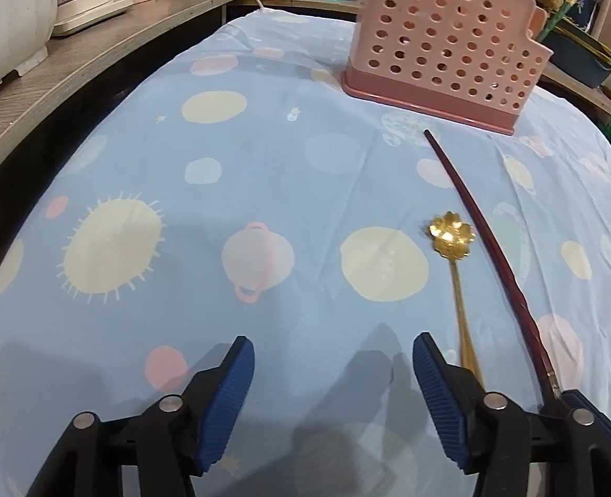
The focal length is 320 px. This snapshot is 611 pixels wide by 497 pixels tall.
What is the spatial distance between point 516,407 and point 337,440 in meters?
0.069

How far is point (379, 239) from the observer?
0.167 meters

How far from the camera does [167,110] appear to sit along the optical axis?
0.738 feet

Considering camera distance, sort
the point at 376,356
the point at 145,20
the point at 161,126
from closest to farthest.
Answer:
1. the point at 376,356
2. the point at 161,126
3. the point at 145,20

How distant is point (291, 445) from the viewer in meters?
0.106

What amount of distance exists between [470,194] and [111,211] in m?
0.227

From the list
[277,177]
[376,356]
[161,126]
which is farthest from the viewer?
[161,126]

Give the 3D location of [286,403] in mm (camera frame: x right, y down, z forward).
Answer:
(-8, 60, 115)

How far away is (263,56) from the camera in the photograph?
0.290m

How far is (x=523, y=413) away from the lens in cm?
6.1

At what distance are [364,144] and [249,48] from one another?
0.203m

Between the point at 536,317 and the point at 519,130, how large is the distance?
234 mm

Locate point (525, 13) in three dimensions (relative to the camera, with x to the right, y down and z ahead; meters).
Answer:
(0.178, -0.200, 0.165)

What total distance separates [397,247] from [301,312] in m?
0.064

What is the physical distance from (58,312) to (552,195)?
354 mm

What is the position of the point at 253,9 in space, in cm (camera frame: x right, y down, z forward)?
(-12.0, -50.0, 53.2)

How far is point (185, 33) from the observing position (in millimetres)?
375

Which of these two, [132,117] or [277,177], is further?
[132,117]

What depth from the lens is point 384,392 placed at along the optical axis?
12.0 cm

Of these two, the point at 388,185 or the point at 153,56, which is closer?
the point at 388,185

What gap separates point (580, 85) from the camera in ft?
1.647

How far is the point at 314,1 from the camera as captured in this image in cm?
49.7

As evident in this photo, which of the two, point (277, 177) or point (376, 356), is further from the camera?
point (277, 177)
